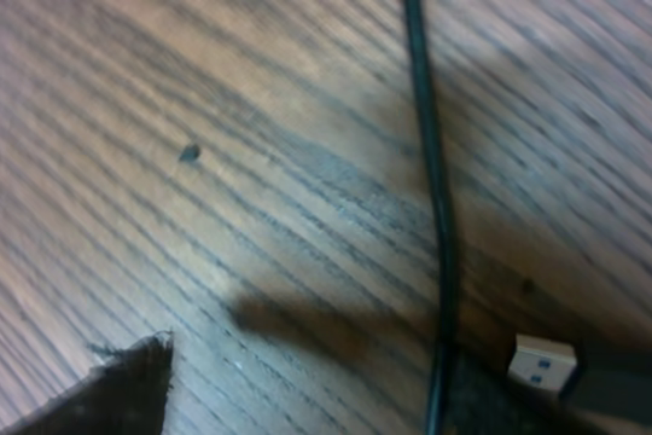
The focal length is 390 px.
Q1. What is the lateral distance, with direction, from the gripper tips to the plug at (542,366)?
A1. My estimate is 2.0 in right.

